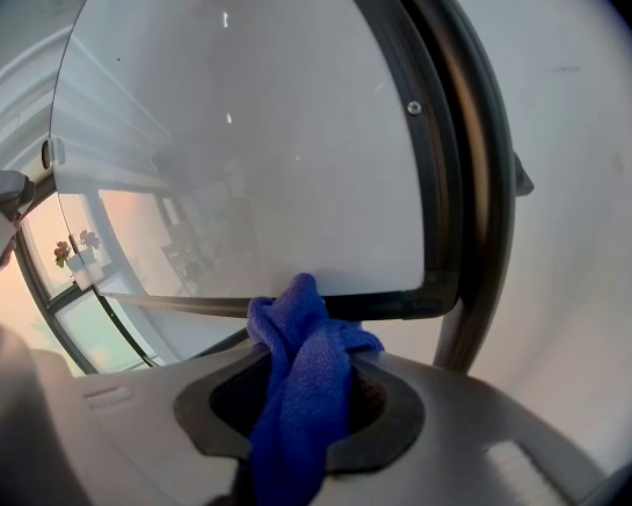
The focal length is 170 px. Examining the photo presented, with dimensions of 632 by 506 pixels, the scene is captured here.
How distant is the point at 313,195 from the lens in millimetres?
84

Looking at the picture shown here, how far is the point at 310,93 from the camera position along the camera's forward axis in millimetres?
62

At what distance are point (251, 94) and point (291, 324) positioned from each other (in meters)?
0.12

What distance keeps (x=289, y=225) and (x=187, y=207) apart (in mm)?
81

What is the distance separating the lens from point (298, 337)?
89mm

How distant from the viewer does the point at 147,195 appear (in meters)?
0.11

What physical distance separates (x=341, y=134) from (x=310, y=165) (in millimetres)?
20

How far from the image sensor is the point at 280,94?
0.212 feet

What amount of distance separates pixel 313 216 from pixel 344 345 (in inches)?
2.71

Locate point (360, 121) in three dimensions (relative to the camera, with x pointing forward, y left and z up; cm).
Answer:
(6.4, -2.0, 5.6)

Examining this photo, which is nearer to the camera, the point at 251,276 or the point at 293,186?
the point at 293,186

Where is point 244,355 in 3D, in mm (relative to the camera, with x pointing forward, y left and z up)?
(76, 35, -52)

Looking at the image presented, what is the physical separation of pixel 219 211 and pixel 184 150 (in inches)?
1.95

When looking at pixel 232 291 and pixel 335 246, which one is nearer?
pixel 335 246

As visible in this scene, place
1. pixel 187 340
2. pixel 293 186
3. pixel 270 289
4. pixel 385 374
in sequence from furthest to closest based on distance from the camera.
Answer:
pixel 187 340 → pixel 270 289 → pixel 293 186 → pixel 385 374

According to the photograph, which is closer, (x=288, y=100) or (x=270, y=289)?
(x=288, y=100)

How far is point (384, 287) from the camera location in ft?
0.31

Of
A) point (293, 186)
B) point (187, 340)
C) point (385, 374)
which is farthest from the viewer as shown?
point (187, 340)

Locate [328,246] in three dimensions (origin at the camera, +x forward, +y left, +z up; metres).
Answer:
(0.094, -0.007, 0.003)

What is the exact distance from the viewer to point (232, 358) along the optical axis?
7.2 cm

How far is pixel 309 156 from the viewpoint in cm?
7.6

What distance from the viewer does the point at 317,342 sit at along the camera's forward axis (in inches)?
3.19

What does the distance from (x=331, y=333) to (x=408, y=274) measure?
0.05m
